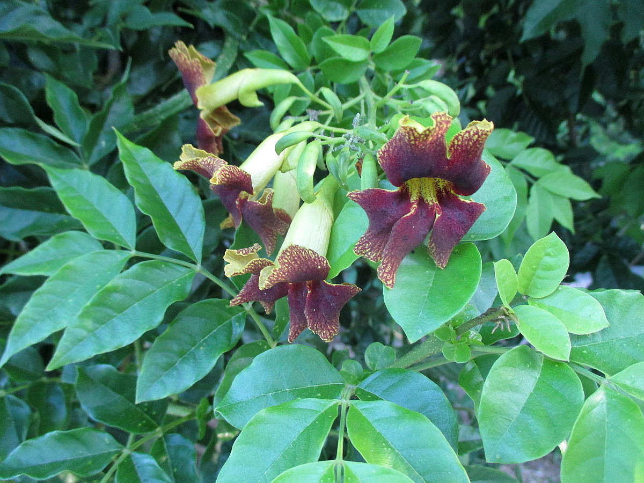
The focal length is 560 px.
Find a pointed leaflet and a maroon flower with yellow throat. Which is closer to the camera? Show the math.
Pointed leaflet: pixel (123, 310), depth ~ 20.7 cm
Maroon flower with yellow throat: pixel (423, 193), depth ~ 18.4 cm
Comparison: 18.4 < 20.7
Answer: maroon flower with yellow throat
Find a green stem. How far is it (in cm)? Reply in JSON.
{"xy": [437, 342], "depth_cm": 19.0}
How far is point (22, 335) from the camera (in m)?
0.21
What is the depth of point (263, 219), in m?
0.21
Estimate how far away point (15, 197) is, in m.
0.27
